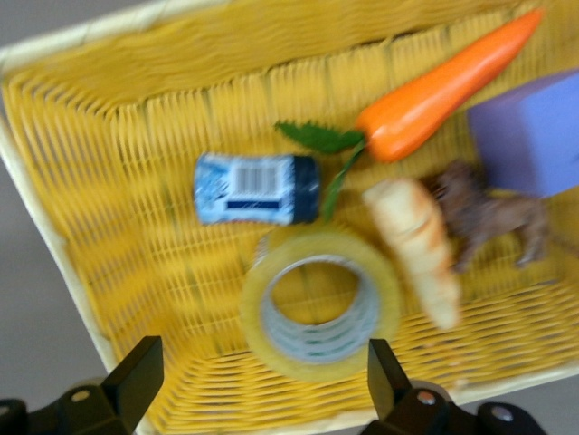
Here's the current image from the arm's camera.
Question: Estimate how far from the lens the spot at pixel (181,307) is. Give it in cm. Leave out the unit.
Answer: 28.5

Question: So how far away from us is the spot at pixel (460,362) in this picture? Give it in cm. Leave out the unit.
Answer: 26.4

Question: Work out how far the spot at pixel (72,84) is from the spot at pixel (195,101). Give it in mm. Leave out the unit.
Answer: 73

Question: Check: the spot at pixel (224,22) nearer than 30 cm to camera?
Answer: yes

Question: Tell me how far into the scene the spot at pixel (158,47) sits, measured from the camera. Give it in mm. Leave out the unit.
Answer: 186

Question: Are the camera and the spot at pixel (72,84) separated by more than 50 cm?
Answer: no

